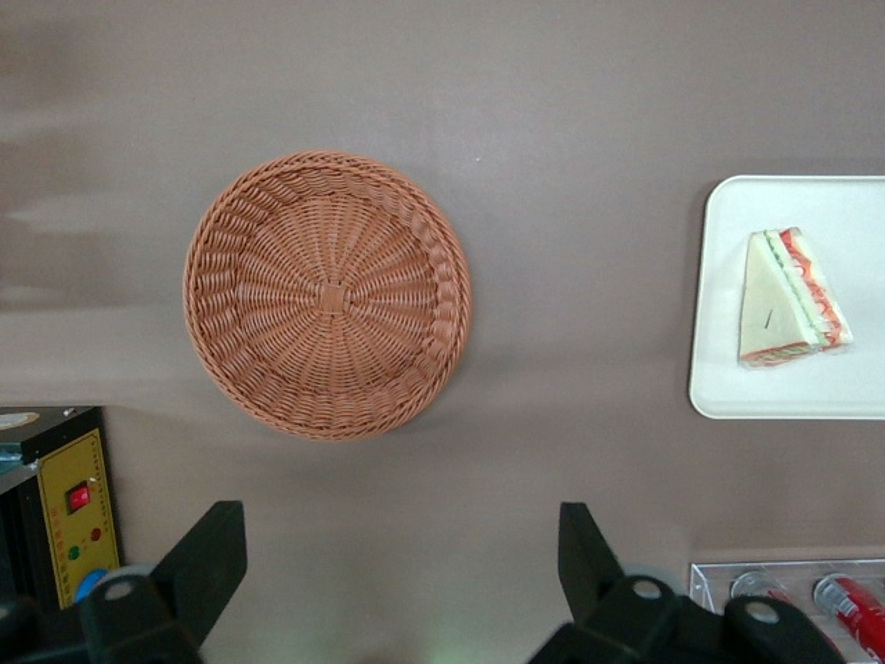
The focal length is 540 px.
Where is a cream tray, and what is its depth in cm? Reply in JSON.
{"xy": [858, 396], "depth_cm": 60.5}
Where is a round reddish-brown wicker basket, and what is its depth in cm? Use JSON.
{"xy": [328, 292], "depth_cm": 57.7}
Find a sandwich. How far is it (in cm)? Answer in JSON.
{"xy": [791, 298], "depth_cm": 51.0}
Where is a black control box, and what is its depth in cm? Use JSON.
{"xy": [62, 504], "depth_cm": 55.1}
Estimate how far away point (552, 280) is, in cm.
58.7
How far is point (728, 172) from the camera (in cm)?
56.4
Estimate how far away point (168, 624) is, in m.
0.090
